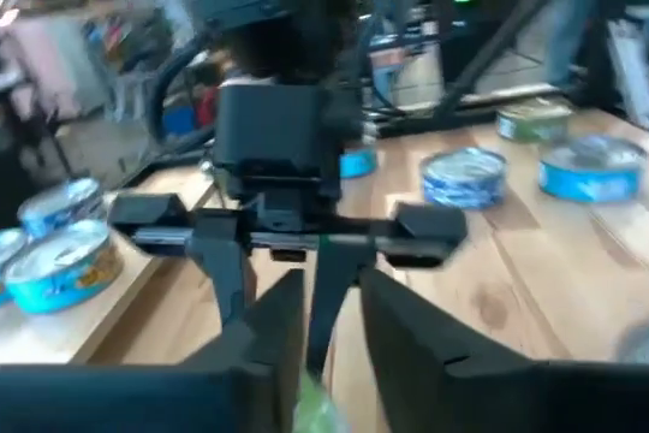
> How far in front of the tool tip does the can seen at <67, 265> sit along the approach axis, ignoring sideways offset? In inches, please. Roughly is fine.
6
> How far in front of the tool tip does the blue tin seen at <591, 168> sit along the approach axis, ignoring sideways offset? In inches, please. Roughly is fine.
10
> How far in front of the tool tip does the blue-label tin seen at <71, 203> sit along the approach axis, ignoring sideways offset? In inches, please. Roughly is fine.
12
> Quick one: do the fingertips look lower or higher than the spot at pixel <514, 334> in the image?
higher
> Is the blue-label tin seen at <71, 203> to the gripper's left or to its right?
left
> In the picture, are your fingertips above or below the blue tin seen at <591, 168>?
below
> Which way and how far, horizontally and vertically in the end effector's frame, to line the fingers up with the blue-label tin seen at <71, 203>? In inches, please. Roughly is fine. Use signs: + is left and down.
[10, 3]
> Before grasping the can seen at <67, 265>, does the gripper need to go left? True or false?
true
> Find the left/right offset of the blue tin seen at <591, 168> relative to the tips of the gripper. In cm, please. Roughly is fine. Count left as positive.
-25
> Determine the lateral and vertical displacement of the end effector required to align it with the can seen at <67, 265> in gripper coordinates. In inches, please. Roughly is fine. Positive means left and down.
[7, 3]
